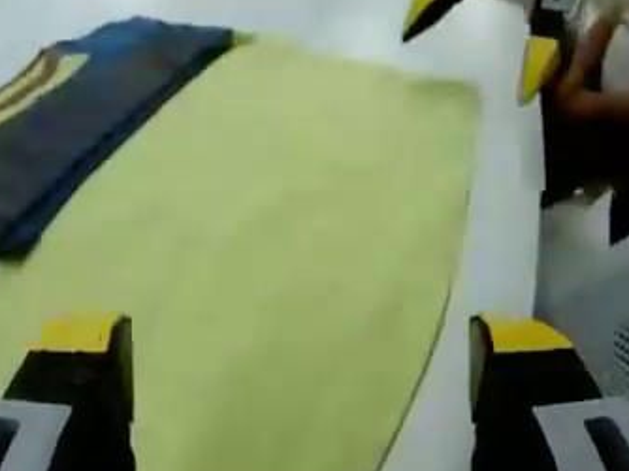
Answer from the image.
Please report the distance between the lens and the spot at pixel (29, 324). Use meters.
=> Maybe 0.168m.
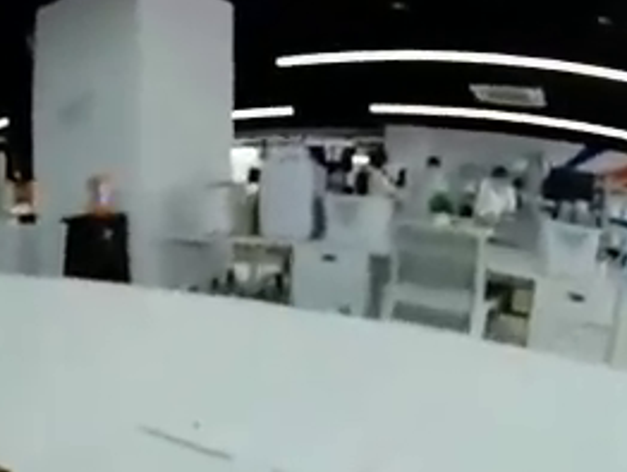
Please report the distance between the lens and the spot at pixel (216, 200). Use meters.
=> Maybe 2.791m.
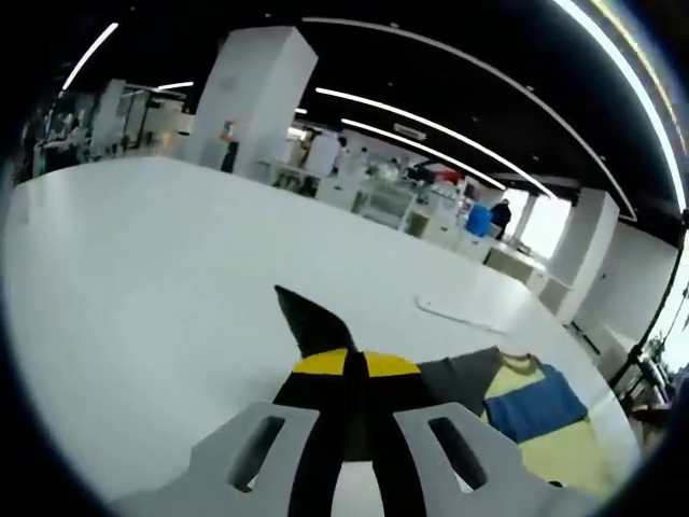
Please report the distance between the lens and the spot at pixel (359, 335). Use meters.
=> Maybe 0.304m.
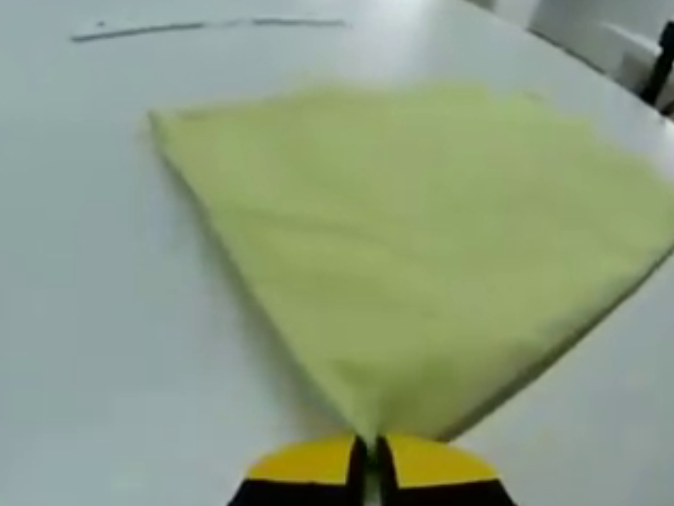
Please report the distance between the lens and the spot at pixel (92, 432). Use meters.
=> Maybe 0.115m.
